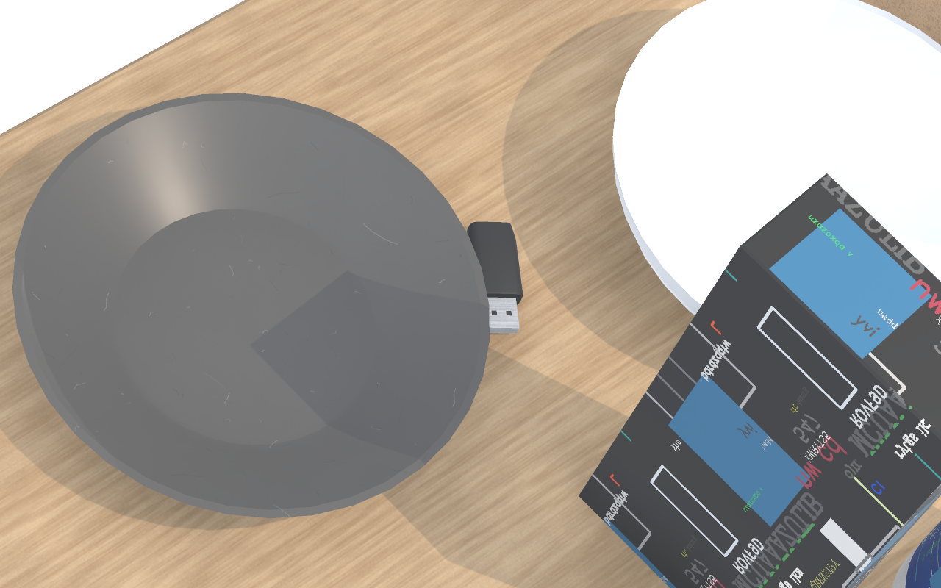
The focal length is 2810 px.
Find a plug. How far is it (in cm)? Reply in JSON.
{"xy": [498, 272], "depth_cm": 98.6}
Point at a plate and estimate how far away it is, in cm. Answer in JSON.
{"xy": [251, 305], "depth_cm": 96.4}
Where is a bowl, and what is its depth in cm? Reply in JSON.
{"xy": [775, 129], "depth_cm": 105.2}
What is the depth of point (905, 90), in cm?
104.7
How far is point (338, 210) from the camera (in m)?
0.98
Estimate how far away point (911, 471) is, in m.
0.82
